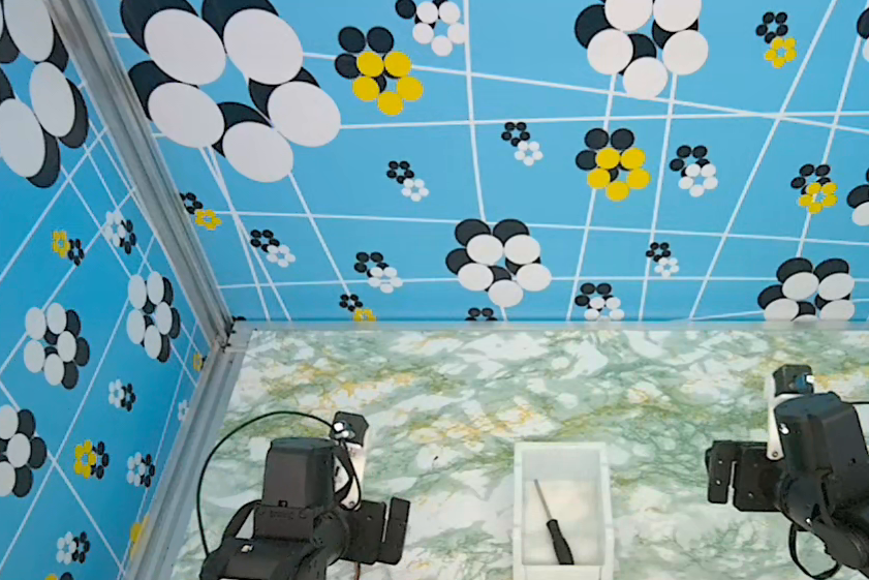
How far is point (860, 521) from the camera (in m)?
0.589
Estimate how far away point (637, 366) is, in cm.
117.7
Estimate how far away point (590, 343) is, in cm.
120.9
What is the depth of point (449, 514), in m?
1.013
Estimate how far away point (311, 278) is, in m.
1.198
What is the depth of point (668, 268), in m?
1.191
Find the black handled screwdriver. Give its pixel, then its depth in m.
(564, 552), 0.957 m
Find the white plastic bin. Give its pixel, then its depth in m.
(575, 480), 1.040 m
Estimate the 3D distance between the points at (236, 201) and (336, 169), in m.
0.161
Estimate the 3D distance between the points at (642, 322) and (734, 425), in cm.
26.0
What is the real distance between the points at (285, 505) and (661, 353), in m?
0.706
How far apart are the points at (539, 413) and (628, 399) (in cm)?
13.5
